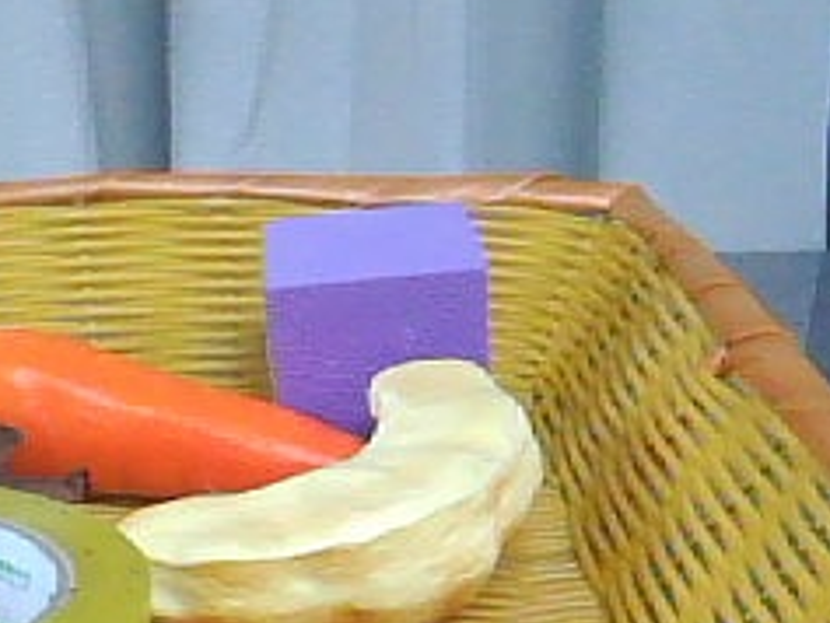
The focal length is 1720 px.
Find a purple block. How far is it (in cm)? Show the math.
Pixel: (372, 285)
Endpoints: (267, 329), (487, 309)
Size in the image = sqrt((487 - 267)**2 + (329 - 309)**2) = 221 px
True size ~ 5.7 cm
Depth = focal length * true size / size in the image = 1720 * 5.7 / 221 = 44.4 cm
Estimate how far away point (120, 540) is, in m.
0.333
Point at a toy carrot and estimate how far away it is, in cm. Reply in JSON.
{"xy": [155, 432], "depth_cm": 45.0}
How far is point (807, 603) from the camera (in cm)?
31.4
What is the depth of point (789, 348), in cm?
38.5
